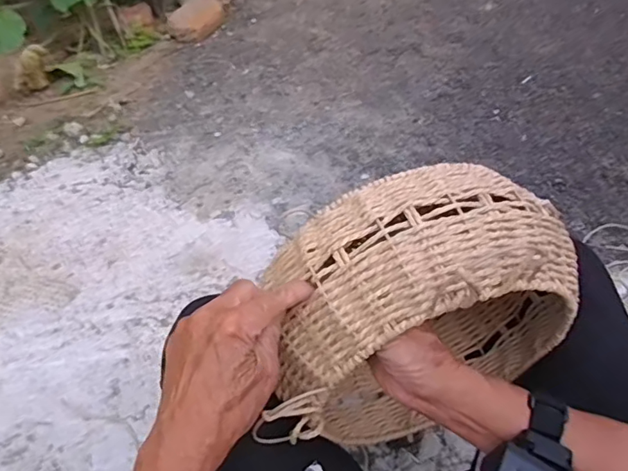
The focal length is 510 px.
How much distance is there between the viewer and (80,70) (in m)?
1.615

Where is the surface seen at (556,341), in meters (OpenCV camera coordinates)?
(0.233, 0.102, 0.492)

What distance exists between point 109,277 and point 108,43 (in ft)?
3.015

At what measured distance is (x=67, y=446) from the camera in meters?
0.916

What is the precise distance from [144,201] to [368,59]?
32.72 inches

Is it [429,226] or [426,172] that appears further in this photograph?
[426,172]

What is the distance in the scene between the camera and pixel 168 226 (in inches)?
47.99

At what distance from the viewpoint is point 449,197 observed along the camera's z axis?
0.385 metres

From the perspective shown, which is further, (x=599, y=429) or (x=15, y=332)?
(x=15, y=332)

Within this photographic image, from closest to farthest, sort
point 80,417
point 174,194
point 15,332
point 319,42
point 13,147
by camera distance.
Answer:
point 80,417 < point 15,332 < point 174,194 < point 13,147 < point 319,42

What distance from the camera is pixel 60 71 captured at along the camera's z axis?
1.602 meters

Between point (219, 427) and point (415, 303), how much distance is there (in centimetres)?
15.2

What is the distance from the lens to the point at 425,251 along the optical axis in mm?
361

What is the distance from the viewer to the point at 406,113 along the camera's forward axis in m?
1.463

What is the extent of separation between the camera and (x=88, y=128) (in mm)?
1471

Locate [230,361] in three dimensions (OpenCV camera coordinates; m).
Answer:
(-0.052, 0.079, 0.320)

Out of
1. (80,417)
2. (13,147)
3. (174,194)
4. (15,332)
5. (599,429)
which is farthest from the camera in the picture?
(13,147)

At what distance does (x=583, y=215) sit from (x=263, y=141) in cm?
82.7

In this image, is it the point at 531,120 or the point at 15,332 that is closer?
the point at 15,332

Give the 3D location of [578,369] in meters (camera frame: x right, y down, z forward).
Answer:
(0.265, 0.134, 0.514)

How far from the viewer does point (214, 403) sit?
31.1 cm

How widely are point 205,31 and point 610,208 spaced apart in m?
1.334

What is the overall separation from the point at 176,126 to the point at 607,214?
3.741 ft
